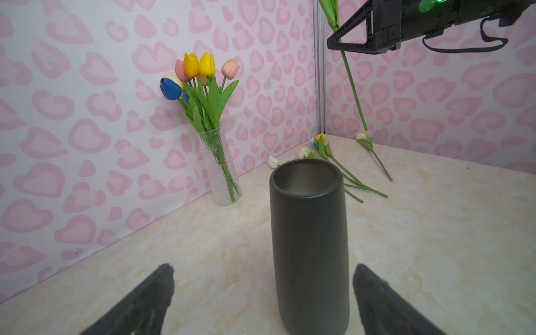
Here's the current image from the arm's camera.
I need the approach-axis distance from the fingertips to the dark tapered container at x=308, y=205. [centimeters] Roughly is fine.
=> 6
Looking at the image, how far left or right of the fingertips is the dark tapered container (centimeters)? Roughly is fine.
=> 4 to the right
